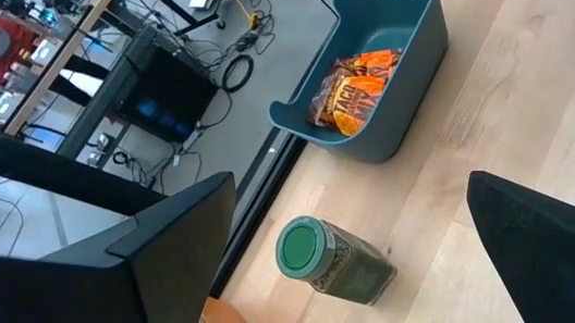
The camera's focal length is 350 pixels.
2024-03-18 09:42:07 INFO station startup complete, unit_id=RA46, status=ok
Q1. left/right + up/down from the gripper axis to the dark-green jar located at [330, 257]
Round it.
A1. 0 centimeters to the left, then 11 centimeters down

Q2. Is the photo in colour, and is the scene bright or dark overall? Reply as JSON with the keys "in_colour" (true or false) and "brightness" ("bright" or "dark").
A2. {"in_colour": true, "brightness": "bright"}

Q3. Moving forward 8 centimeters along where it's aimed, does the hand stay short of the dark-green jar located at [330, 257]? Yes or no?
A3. yes

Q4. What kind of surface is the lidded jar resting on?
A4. It is resting on a light surface with a wood-grain look.

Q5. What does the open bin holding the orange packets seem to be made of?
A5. The bin seems to be made of plastic.

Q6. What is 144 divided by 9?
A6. It's 16

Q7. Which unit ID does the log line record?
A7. The log line records the unit ID RA46.

